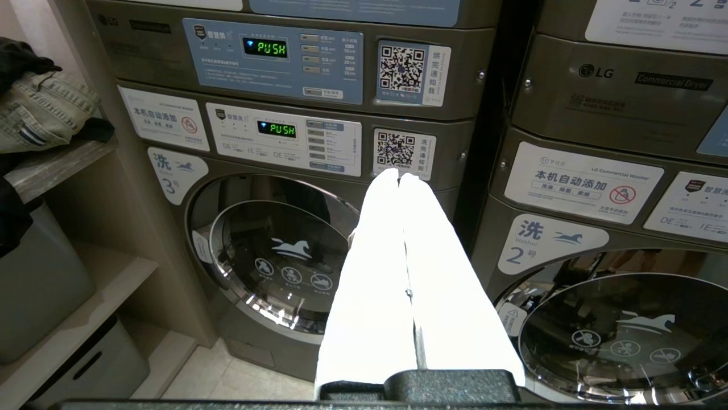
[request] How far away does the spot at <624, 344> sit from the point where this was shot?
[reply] About 76.1 cm.
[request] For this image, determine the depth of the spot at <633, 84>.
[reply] Close to 45.5 cm.
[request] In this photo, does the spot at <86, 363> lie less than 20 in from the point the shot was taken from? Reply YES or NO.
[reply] NO
